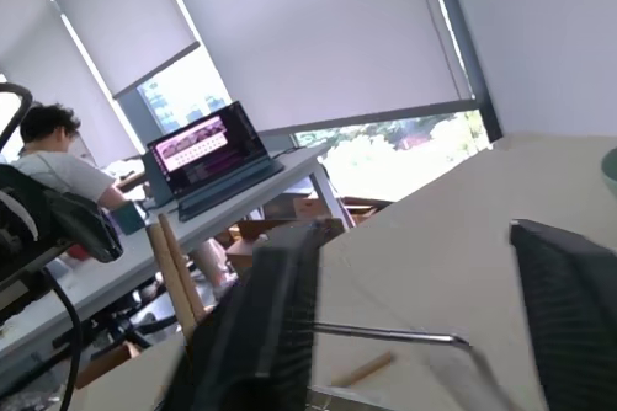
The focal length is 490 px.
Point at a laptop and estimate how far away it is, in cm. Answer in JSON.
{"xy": [216, 158], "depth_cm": 135.9}
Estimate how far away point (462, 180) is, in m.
0.767
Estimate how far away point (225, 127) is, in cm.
135.2
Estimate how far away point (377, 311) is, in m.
0.524
